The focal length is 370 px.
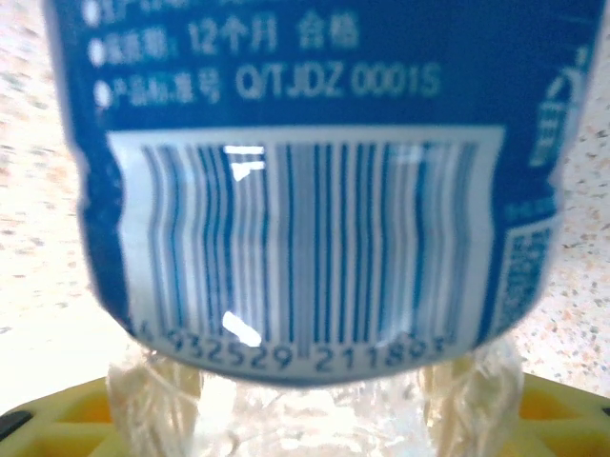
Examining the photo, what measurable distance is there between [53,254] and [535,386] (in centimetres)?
13.1

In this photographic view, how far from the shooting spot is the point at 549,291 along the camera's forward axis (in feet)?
0.427

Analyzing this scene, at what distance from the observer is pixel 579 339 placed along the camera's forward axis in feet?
0.442

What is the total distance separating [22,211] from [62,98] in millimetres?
36

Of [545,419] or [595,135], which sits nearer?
[545,419]

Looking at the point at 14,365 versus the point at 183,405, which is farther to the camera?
the point at 14,365

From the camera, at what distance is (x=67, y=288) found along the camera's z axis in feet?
0.383

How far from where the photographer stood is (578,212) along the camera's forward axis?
126 mm

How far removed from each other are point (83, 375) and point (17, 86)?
0.300 ft

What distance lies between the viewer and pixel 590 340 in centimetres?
13.5

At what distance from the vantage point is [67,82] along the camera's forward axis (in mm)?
104

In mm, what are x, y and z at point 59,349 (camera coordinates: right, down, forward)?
(-80, 38, 120)

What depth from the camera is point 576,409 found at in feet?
0.203

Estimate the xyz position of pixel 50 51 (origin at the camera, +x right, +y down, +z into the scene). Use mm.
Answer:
(-72, -51, 104)

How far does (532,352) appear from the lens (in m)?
0.134

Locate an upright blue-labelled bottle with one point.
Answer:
(305, 190)

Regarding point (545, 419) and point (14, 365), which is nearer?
point (545, 419)
